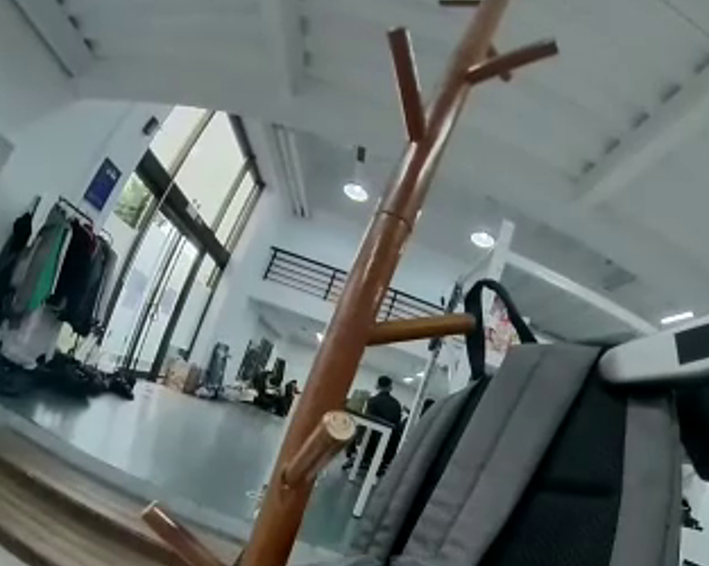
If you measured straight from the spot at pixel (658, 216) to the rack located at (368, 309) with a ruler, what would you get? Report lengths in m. 2.583 meters
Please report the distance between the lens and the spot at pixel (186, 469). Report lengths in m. 1.857 meters
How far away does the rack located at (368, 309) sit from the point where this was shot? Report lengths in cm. 23.7 centimeters
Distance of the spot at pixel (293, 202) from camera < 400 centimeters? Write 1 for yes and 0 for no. 0
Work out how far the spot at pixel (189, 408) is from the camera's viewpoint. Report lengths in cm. 396.0 centimeters
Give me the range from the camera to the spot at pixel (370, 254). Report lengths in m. 0.252 meters
